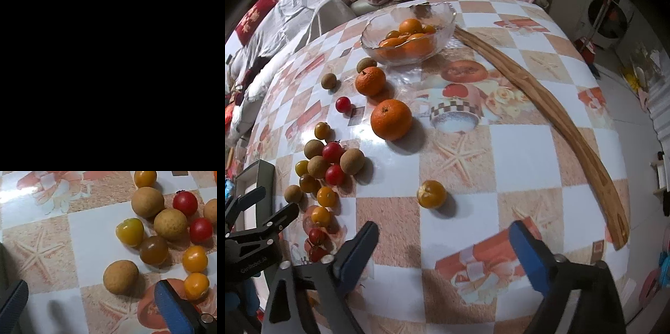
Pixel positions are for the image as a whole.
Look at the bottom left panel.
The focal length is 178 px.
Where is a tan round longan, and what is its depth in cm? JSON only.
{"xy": [121, 277], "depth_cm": 11.6}
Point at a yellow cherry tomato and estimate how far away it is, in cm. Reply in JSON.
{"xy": [197, 285], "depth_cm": 11.1}
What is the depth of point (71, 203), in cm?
15.8
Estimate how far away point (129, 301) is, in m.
0.131
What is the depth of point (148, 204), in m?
0.131
